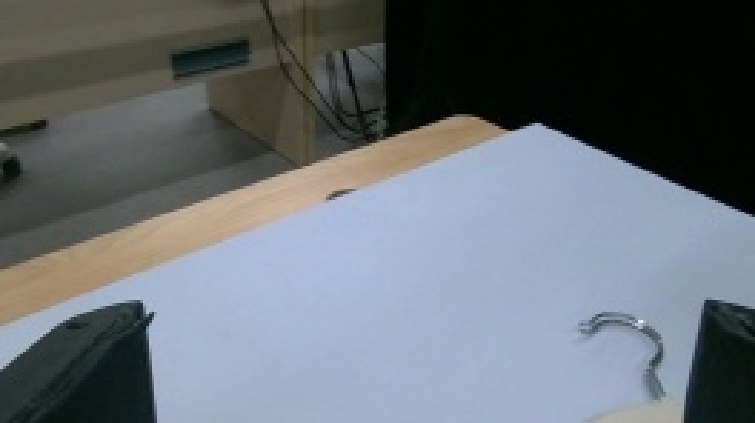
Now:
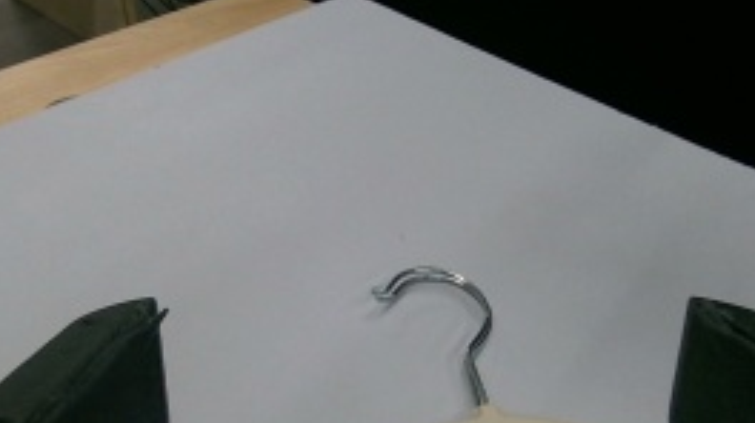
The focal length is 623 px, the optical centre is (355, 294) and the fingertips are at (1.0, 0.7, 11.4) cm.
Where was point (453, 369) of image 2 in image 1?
[638, 377]
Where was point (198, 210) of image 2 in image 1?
[448, 269]
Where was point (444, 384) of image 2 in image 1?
[632, 385]
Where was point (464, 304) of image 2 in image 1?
[641, 339]
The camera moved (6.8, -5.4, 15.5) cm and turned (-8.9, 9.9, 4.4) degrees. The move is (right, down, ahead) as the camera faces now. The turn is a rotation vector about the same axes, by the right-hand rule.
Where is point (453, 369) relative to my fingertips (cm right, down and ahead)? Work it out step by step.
Match in image 1: (638, 377)
Lens distortion: small
With the camera's turn undone = (638, 377) rotated by (8.9, -9.9, -4.4) degrees = (517, 261)
Parallax in y = 261 - 369 = -108 px
Pixels from centre = 261 - 294 = -33 px
Depth = (focal length · move down - pixels from centre · move ahead) / parallax = (623 · (-5.4) - (-33) · 15.5) / (-108) = (-3364.2 - (-511.5)) / (-108) = -2852.7 / (-108) = 26.4 cm
Right of the camera = (x - centre x) · depth / focal length = (453 - 355) · 26.4 / 623 = 4.2 cm
Down from the camera = (y - centre y) · depth / focal length = (369 - 294) · 26.4 / 623 = 3.2 cm
From the fingertips = (right, down, depth) - fingertips = (4.2, 3.2, 26.4) - (1.0, 0.7, 11.4) = (3.2, 2.5, 15.0) cm
If I closed now, would that point be between the fingertips? no
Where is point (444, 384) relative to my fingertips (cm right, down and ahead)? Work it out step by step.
Match in image 1: (632, 385)
Lens distortion: small
With the camera's turn undone = (632, 385) rotated by (8.9, -9.9, -4.4) degrees = (512, 269)
Parallax in y = 269 - 384 = -115 px
Pixels from centre = 269 - 294 = -25 px
Depth = (focal length · move down - pixels from centre · move ahead) / parallax = (623 · (-5.4) - (-25) · 15.5) / (-115) = (-3364.2 - (-387.5)) / (-115) = -2976.7 / (-115) = 25.9 cm
Right of the camera = (x - centre x) · depth / focal length = (444 - 355) · 25.9 / 623 = 3.7 cm
Down from the camera = (y - centre y) · depth / focal length = (384 - 294) · 25.9 / 623 = 3.7 cm
From the fingertips = (right, down, depth) - fingertips = (3.7, 3.7, 25.9) - (1.0, 0.7, 11.4) = (2.7, 3.0, 14.5) cm
If I closed now, would that point be between the fingertips? no
